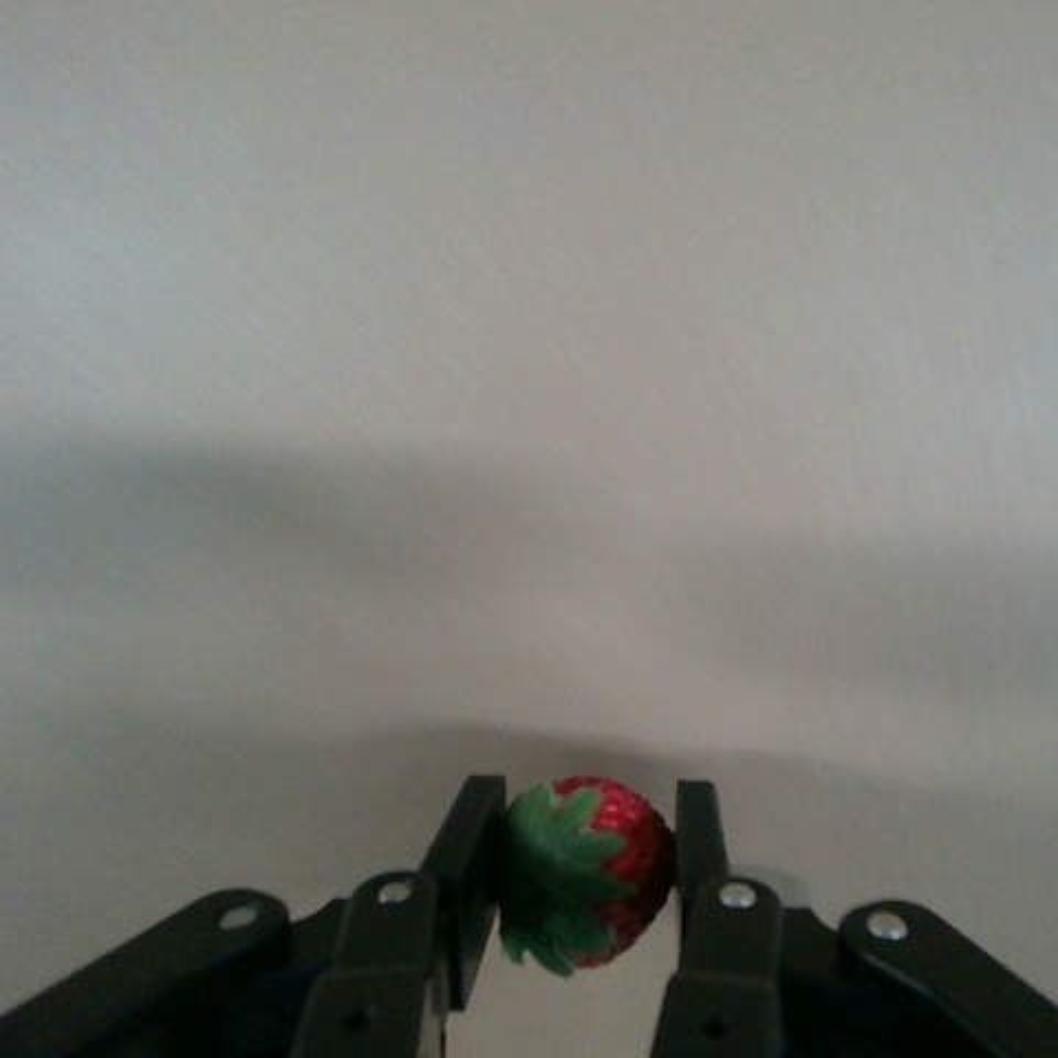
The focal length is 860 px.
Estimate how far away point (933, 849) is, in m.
0.19
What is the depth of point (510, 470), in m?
0.18
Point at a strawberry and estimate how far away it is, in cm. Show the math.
Location: (587, 847)
Opposite edges: (586, 776), (586, 966)
Apparent size = 966 - 776 = 190 px
Physical size: about 3.0 cm
Distance from the camera = focal length * physical size / apparent size = 860 * 3.0 / 190 = 13.6 cm
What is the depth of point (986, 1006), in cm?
9.4
